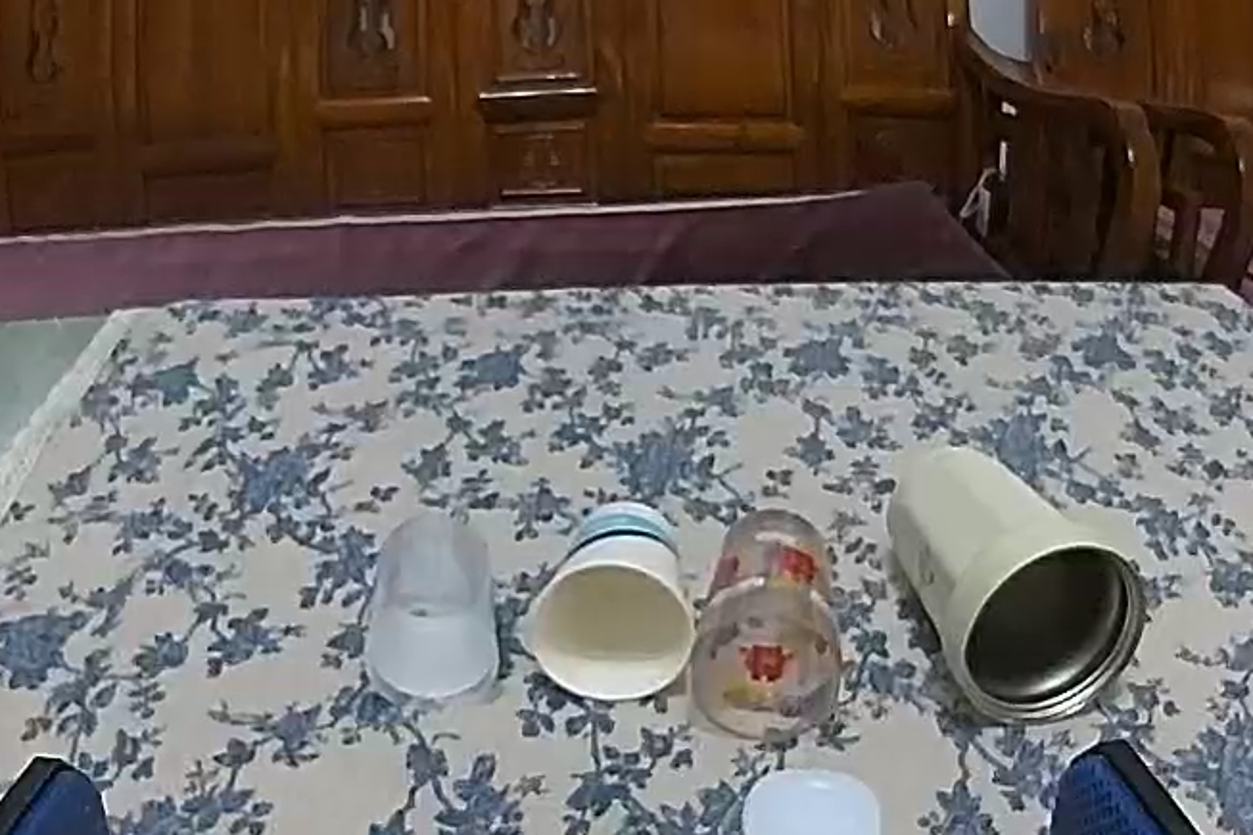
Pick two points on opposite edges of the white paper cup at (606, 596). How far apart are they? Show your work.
Real size ~ 6.9 cm
Edges: (559, 566), (689, 650)
Apparent size = sqrt((689 - 559)**2 + (650 - 566)**2) = 155 px
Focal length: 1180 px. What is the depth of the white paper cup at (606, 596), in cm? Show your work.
Depth = focal length * real size / apparent size = 1180 * 6.9 / 155 = 52.5 cm
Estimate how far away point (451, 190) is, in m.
1.575
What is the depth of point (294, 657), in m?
0.550
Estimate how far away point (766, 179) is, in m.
1.569
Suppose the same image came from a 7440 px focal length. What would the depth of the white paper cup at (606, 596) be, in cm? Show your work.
Depth = focal length * real size / apparent size = 7440 * 6.9 / 155 = 331.2 cm
